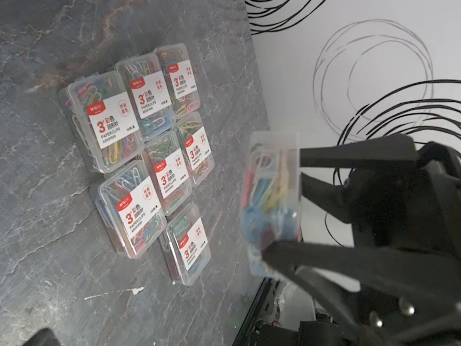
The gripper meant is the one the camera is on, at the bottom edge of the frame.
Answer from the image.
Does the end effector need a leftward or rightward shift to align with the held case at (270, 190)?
Right!
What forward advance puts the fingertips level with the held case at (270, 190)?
Around 0.064m to go.
